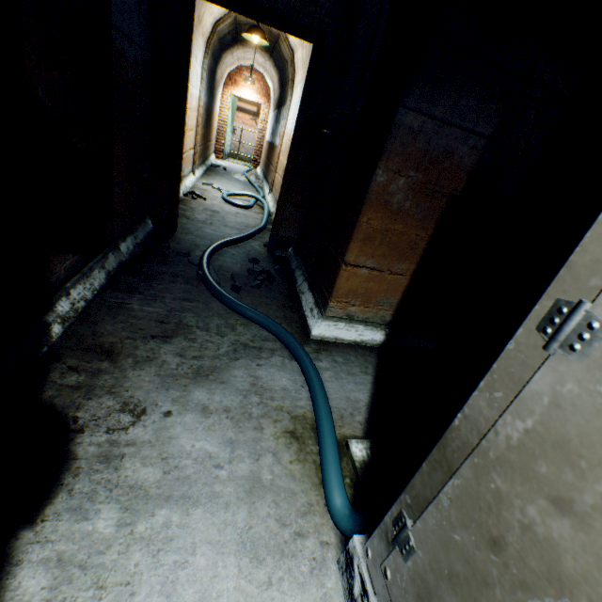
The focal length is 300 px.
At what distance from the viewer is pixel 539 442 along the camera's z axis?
50cm

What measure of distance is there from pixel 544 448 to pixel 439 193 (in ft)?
6.16

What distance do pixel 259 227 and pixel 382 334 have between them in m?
2.59

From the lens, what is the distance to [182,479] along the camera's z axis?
46.9 inches

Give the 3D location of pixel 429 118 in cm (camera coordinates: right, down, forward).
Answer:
(76, -108, 177)

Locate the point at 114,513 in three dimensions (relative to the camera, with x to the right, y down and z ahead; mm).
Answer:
(-644, 732, 1038)

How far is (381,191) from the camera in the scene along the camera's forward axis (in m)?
1.94

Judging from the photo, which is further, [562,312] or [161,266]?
[161,266]

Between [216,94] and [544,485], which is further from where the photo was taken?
[216,94]

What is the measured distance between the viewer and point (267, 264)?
3396 millimetres

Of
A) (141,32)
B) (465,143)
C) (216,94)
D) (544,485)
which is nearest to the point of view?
(544,485)

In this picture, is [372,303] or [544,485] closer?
[544,485]

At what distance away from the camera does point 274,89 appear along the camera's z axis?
9.34m

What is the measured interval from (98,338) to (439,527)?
184 centimetres

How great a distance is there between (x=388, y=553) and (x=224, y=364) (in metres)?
1.26

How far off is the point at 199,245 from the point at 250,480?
2.66m

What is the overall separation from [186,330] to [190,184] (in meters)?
4.71

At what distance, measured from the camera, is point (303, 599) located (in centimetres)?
97

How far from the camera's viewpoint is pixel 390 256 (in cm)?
219

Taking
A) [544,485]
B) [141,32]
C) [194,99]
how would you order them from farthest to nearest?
1. [194,99]
2. [141,32]
3. [544,485]

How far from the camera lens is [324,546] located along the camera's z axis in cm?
112

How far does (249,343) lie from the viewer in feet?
6.75

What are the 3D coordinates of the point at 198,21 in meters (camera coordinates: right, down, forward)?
(-1.45, -3.98, 4.29)
